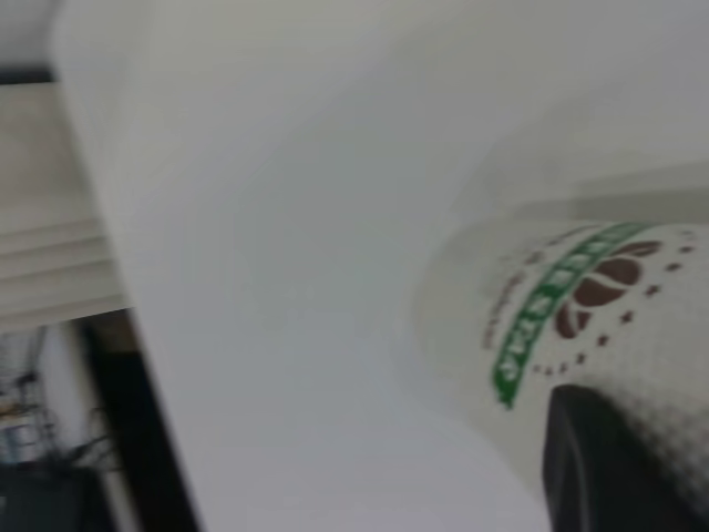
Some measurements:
**Question:** How long would a straight line from pixel (310, 187) to pixel (127, 84) be?
[A] 17.1cm
[B] 8.1cm
[C] 36.1cm
[D] 76.3cm
**Answer:** [A]

**Question:** what is distance of pixel (310, 187) to the camera
[A] 49.8cm
[B] 31.4cm
**Answer:** [B]

**Question:** How far from pixel (482, 88) is pixel (214, 96)?
[A] 8.3cm
[B] 16.7cm
**Answer:** [B]

**Question:** What's the depth of pixel (482, 88) in this frame?
[A] 68.4cm
[B] 40.1cm
[C] 23.5cm
[D] 13.8cm
**Answer:** [C]

**Question:** If I'm looking through this camera, how far away is pixel (214, 96)?
[A] 8.3cm
[B] 35.2cm
[C] 17.1cm
**Answer:** [B]

